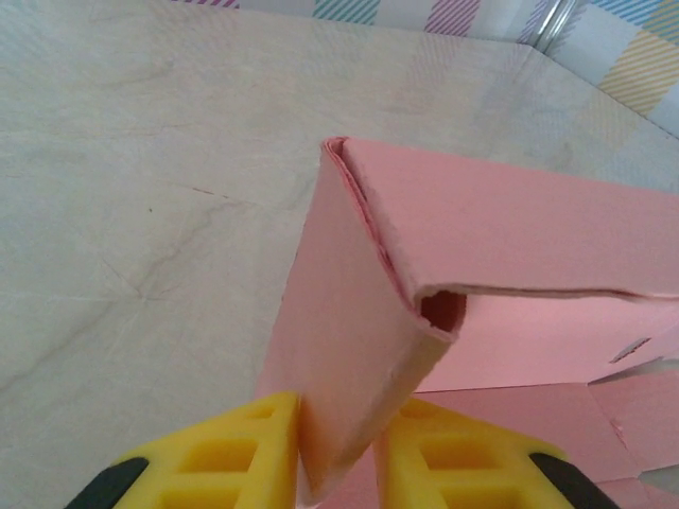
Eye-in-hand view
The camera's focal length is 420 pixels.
Report fingertip-to-paper box @ (449, 273) range. Roughly is fine. -> 5 centimetres
